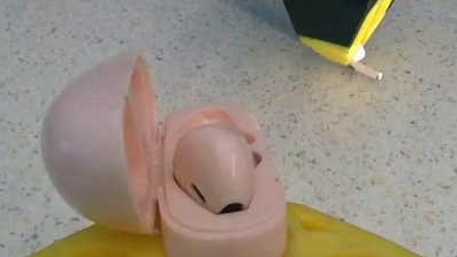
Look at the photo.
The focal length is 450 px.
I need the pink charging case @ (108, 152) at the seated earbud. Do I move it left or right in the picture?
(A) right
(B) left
(A) right
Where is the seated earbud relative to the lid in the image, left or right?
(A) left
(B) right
(B) right
